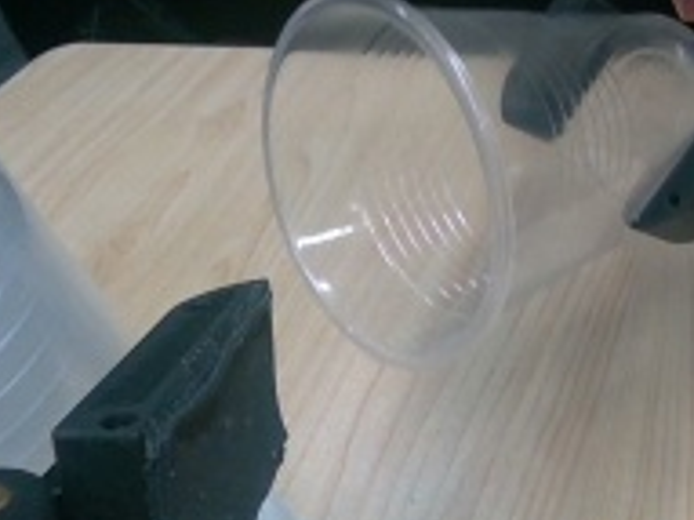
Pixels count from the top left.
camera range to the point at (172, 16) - 57.5 in
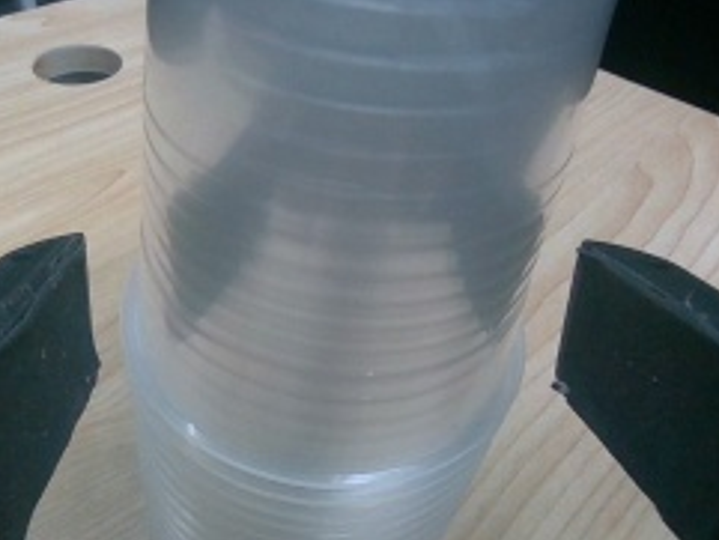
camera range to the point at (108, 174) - 11.0 in
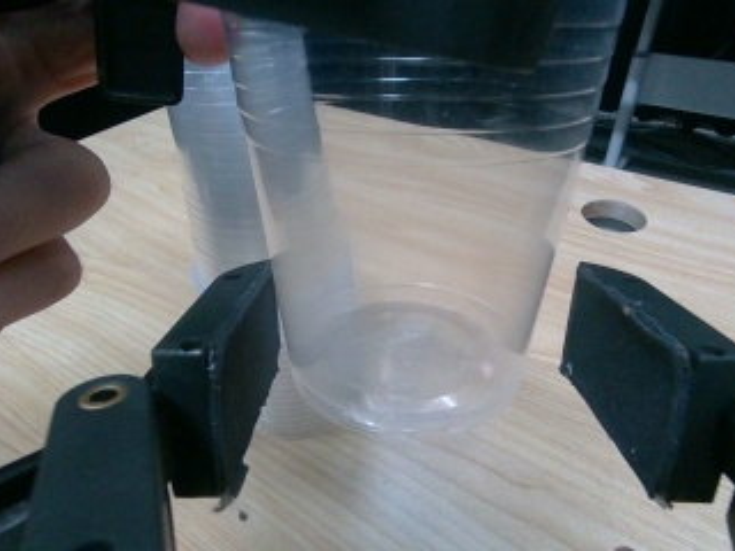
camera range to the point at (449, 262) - 3.1 in
